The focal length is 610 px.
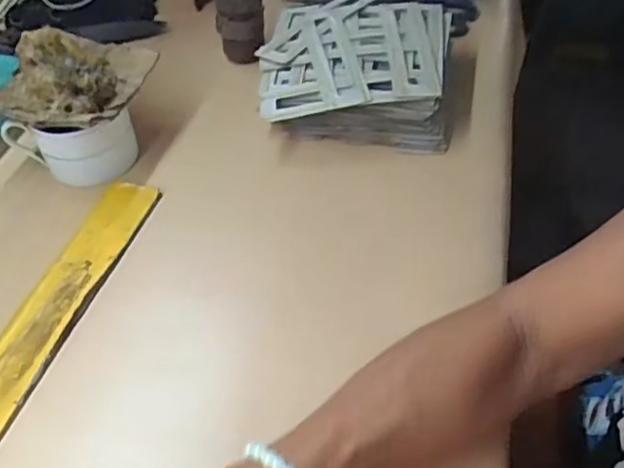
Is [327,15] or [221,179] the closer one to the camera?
[221,179]

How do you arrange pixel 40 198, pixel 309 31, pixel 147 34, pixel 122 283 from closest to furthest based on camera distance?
1. pixel 122 283
2. pixel 40 198
3. pixel 309 31
4. pixel 147 34

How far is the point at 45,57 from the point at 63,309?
201mm

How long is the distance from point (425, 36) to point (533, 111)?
41.1cm

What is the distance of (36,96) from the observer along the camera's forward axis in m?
0.507

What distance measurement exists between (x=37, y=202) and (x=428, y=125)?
35.9cm

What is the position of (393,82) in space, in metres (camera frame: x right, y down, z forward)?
(0.073, -0.135, 0.551)

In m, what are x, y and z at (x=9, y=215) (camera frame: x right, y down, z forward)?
(-0.267, -0.016, 0.536)

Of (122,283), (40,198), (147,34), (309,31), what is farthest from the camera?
(147,34)

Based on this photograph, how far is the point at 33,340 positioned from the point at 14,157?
201 mm

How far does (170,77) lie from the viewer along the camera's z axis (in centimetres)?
65.5

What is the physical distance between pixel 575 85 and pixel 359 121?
0.529 meters

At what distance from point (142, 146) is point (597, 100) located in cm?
70.3

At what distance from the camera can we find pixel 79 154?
21.35 inches

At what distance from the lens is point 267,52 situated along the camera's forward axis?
60.4 cm

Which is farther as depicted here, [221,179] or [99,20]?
[99,20]

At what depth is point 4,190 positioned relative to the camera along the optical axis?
1.800ft

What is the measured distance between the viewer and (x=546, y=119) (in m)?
0.946

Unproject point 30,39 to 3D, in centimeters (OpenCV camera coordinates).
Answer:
(-22.3, -15.4, 48.6)

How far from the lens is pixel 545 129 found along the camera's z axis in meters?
0.949

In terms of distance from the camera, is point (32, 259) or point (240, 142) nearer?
point (32, 259)

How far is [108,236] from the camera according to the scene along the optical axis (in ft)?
1.670

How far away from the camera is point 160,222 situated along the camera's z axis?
0.535m
